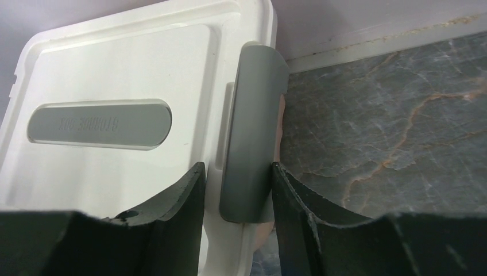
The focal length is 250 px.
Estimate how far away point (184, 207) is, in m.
0.084
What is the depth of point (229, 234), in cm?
13.3
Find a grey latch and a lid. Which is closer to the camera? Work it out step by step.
Grey latch: pixel (262, 75), depth ≈ 14.9 cm
Lid: pixel (131, 69), depth ≈ 19.9 cm
Compare the depths: 14.9 < 19.9
Closer to the camera: grey latch
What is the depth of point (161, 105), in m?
0.175
